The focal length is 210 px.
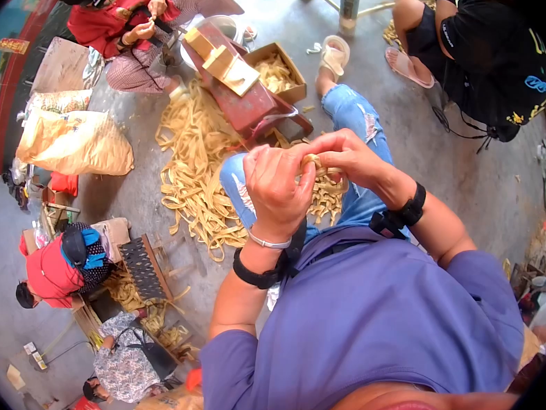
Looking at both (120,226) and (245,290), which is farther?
(120,226)

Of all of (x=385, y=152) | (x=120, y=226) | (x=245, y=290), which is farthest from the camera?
(x=120, y=226)

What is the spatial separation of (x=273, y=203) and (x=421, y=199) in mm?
226

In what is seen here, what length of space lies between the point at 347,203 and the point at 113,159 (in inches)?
50.96

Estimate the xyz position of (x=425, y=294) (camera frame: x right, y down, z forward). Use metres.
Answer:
(0.167, 0.097, 0.172)

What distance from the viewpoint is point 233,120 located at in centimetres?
47.9

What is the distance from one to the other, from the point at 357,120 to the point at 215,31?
0.473 m

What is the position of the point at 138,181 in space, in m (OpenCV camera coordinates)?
(-0.853, -0.148, 1.149)

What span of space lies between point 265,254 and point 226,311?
0.418 ft

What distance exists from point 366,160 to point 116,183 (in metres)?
1.560

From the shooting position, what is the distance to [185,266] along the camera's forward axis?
1150 mm

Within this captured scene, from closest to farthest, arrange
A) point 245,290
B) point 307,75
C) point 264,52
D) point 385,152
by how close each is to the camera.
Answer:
1. point 245,290
2. point 385,152
3. point 264,52
4. point 307,75

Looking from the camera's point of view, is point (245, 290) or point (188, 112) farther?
point (188, 112)

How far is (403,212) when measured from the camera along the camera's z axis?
277 mm

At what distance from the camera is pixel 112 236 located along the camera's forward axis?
0.963 meters

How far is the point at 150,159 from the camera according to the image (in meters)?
1.103

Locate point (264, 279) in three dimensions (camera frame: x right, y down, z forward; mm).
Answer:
(-11, 106, 293)

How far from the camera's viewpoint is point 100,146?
3.008 feet

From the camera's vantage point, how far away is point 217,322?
0.308 meters

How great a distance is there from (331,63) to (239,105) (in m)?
0.470

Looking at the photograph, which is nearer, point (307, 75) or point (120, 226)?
point (307, 75)

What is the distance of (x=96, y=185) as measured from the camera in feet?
4.280

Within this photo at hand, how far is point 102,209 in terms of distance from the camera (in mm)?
1330
